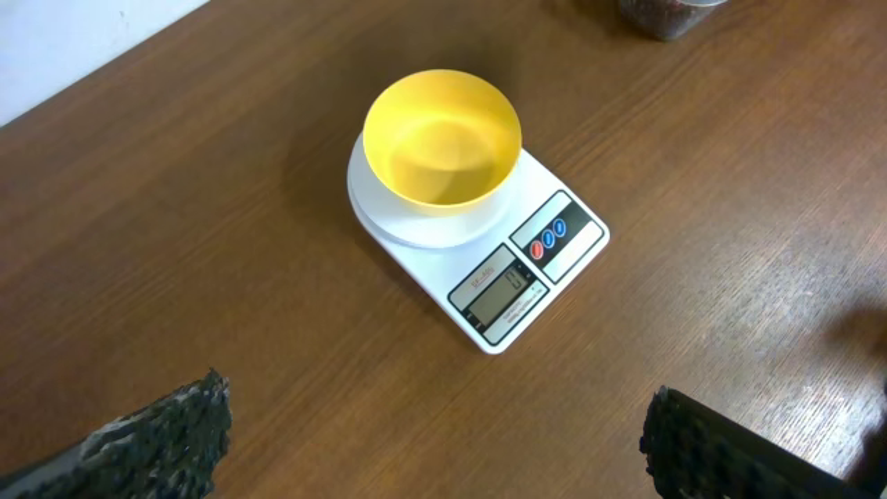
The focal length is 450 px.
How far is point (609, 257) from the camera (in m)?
0.400
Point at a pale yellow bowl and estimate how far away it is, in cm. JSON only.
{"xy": [441, 126], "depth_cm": 39.2}
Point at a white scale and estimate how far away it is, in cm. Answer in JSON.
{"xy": [494, 258], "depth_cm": 37.5}
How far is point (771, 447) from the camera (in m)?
0.069
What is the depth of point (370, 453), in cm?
34.4
